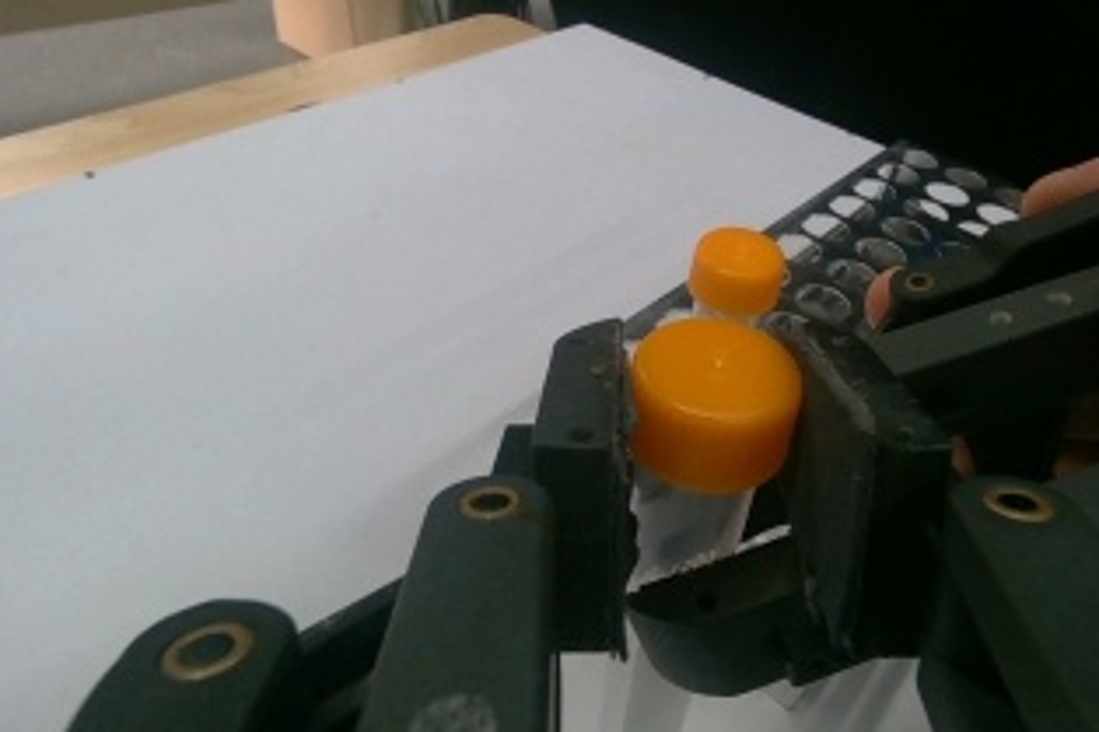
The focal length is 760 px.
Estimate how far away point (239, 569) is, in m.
0.24
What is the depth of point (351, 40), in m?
1.77
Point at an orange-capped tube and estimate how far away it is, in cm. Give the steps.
Location: (736, 274)
Edges: (694, 266), (780, 280)
Size in the image = sqrt((780 - 694)^2 + (280 - 266)^2) = 87 px
Real size ≈ 2.0 cm
Distance from the camera = focal length * real size / size in the image = 760 * 2.0 / 87 = 17.5 cm
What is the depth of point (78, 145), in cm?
43.6
